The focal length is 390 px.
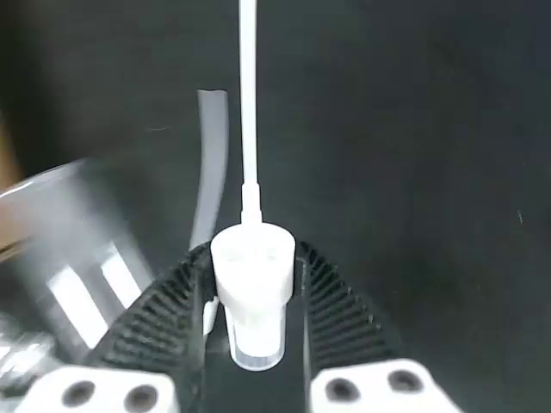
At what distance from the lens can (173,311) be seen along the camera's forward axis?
3.86 inches

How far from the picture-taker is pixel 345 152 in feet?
0.680

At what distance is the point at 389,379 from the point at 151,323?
0.055 m

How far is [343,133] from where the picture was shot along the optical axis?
206 mm

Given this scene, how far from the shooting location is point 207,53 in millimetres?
196

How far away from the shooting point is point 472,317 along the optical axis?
0.733ft

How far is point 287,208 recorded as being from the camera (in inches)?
8.28

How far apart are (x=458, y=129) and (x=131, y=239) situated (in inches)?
7.21

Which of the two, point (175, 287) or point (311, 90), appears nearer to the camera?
point (175, 287)

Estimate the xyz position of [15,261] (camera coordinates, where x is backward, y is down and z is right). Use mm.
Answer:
(-206, 31, -134)

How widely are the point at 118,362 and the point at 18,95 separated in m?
0.170

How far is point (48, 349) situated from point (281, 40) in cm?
20.8

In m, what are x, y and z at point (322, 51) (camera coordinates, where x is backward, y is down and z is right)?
(-0.198, -0.076, 0.026)

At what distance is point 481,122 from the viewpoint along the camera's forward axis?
0.207 metres

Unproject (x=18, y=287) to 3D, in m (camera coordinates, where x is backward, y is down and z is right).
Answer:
(-0.210, 0.046, -0.135)

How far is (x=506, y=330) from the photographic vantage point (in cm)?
22.5

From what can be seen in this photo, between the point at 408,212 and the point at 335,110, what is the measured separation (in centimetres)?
6.8

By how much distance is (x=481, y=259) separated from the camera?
0.218 m

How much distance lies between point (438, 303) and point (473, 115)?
10.4 centimetres

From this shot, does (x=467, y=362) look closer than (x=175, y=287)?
No

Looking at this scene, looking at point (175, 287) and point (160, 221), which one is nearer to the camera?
point (175, 287)
